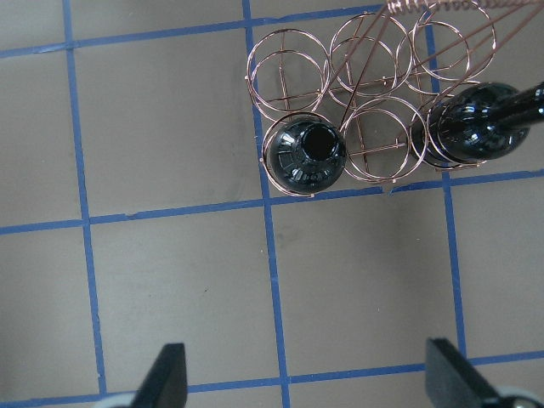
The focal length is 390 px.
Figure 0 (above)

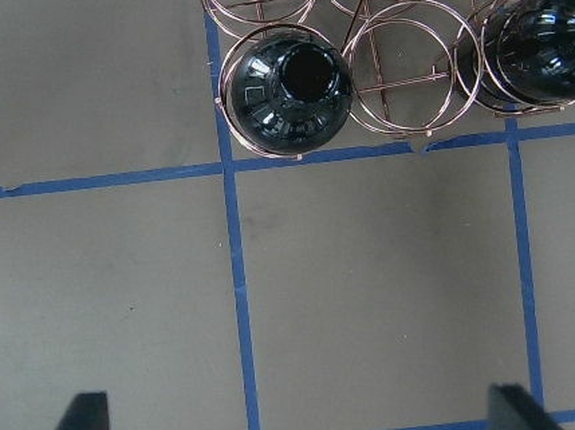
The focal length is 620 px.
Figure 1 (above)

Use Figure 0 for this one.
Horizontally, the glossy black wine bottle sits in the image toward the right.
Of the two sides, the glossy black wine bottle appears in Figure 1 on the right.
